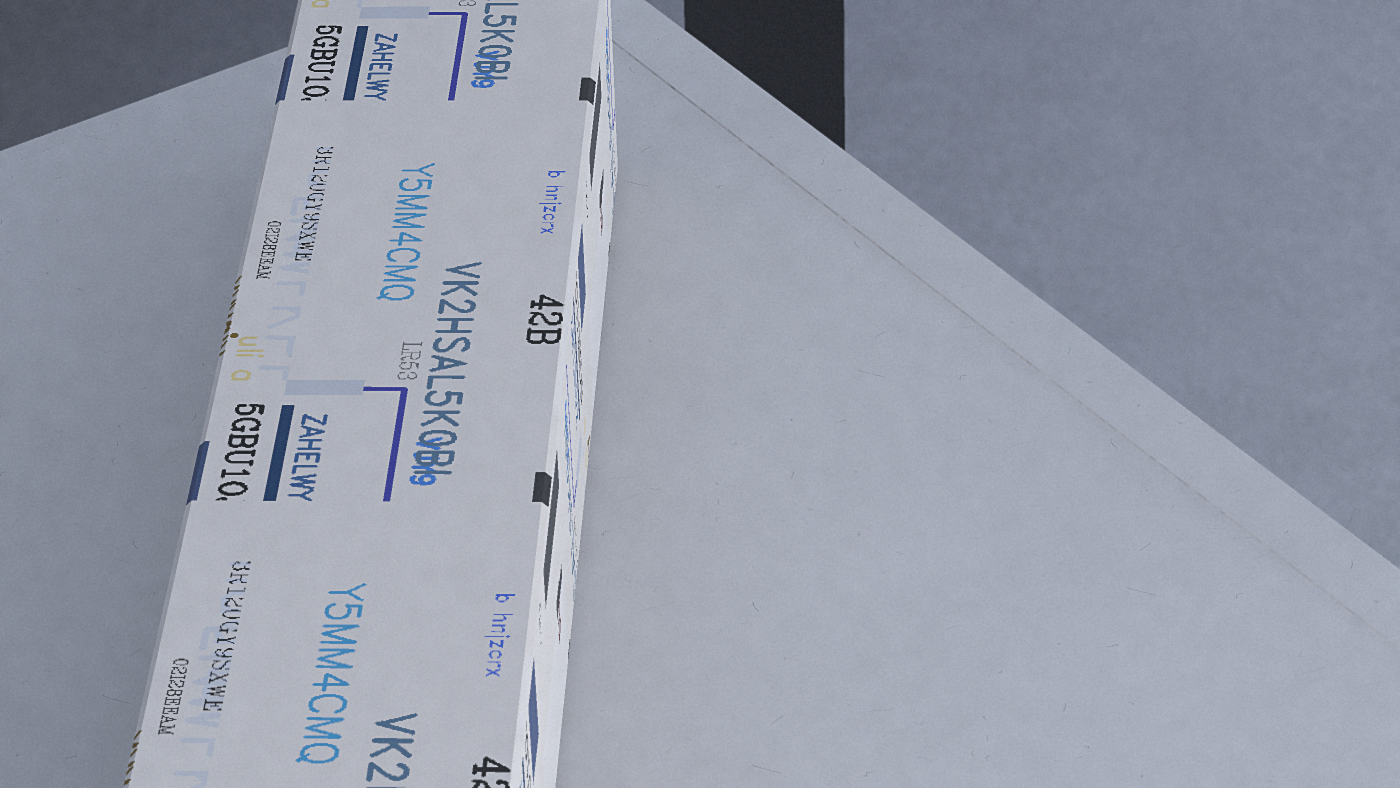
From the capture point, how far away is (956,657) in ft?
1.826

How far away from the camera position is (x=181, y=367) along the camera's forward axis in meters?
0.613

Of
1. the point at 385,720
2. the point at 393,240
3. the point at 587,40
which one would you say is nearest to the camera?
the point at 385,720

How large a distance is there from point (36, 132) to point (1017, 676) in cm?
226.6

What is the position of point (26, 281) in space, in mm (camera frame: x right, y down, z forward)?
(-100, -17, 631)

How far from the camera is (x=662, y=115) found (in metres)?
0.663

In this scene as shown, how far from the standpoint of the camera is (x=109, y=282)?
0.630m

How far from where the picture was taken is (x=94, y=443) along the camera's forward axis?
1.964 ft

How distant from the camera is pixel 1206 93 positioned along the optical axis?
9.064ft

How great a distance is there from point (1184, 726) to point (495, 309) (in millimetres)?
104

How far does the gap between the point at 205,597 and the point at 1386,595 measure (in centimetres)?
15.9

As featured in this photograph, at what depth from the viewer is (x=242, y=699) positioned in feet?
1.627

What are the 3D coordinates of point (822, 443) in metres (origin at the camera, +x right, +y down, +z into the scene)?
(0.017, 0.007, 0.594)

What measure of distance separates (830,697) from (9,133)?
226.7 centimetres

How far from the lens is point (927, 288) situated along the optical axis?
2.047 feet

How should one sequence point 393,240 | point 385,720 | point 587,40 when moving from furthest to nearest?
point 587,40 → point 393,240 → point 385,720

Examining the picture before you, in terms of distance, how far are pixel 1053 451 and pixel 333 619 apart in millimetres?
127

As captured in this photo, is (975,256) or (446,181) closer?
(446,181)

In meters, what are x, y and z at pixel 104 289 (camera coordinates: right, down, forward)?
(-0.088, -0.015, 0.629)

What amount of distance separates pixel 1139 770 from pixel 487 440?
92 mm

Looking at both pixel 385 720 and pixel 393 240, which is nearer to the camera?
pixel 385 720

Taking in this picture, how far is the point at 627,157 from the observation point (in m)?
0.654
